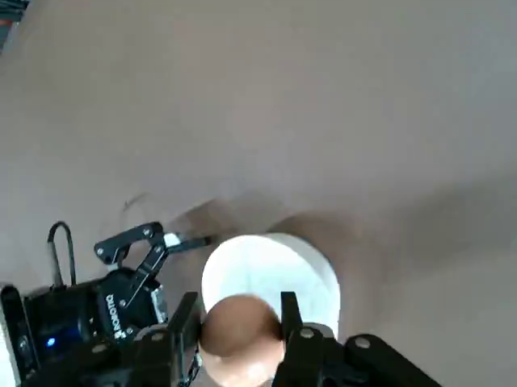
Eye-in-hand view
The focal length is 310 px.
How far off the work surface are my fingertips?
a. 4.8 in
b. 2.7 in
a. 4.8 in
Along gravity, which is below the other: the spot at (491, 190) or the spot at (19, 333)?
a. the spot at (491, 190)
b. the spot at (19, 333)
a. the spot at (491, 190)
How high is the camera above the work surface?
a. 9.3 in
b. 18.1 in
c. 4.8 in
a. 9.3 in
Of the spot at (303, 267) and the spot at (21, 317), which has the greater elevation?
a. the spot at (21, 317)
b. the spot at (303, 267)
a. the spot at (21, 317)
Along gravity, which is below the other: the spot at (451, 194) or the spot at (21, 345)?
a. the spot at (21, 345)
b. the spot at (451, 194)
b. the spot at (451, 194)
